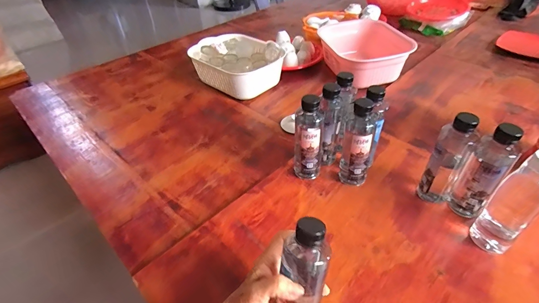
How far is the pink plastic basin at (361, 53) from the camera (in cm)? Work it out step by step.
Edges: (322, 47), (417, 47)
True size ≈ 30.0 cm
Apparent size = 417 − 322 = 95 px
Focal length ≈ 300 px
Depth = focal length × true size / apparent size = 300 × 30.0 / 95 = 94.7 cm
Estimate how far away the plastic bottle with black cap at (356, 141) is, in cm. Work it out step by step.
Edges: (366, 97), (349, 184)
True size ≈ 16.3 cm
Apparent size = √((366 − 349)² + (184 − 97)²) = 89 px
Depth = focal length × true size / apparent size = 300 × 16.3 / 89 = 54.9 cm
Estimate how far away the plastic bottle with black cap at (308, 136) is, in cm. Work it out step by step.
Edges: (310, 94), (307, 179)
True size ≈ 16.3 cm
Apparent size = √((310 − 307)² + (179 − 94)²) = 85 px
Depth = focal length × true size / apparent size = 300 × 16.3 / 85 = 57.5 cm
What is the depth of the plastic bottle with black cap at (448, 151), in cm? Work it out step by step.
Edges: (472, 113), (424, 200)
True size ≈ 16.9 cm
Apparent size = √((472 − 424)² + (200 − 113)²) = 99 px
Depth = focal length × true size / apparent size = 300 × 16.9 / 99 = 51.2 cm
